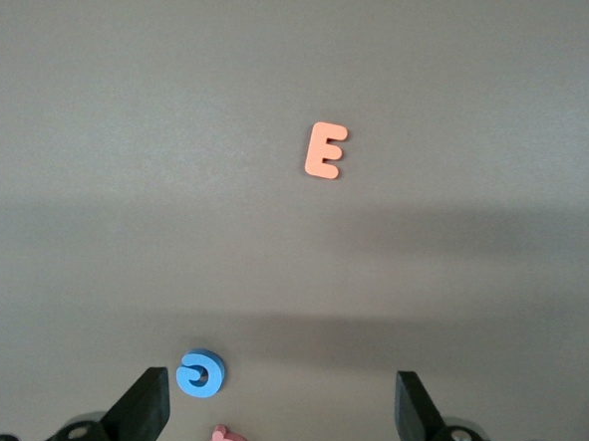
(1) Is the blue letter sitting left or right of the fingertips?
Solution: left
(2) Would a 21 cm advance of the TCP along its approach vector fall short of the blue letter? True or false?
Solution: False
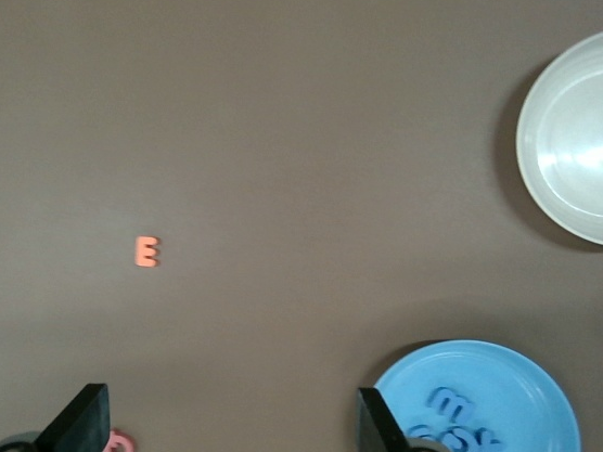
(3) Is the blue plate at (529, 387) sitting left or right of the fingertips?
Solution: right
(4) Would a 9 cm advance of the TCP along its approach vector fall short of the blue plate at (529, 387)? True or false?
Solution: True
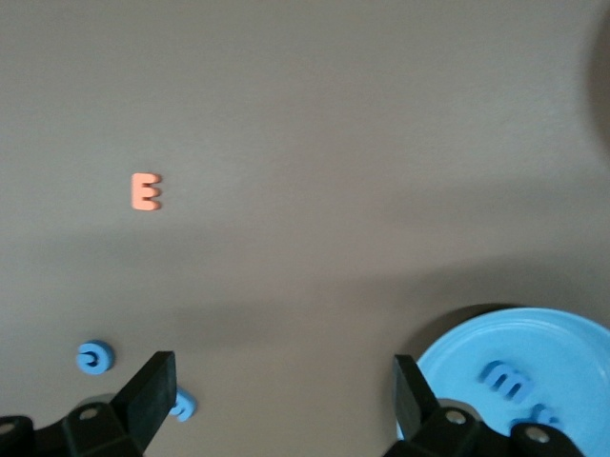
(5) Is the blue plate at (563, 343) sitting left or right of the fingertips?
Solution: right
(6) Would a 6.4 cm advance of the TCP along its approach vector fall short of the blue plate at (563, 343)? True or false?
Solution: True
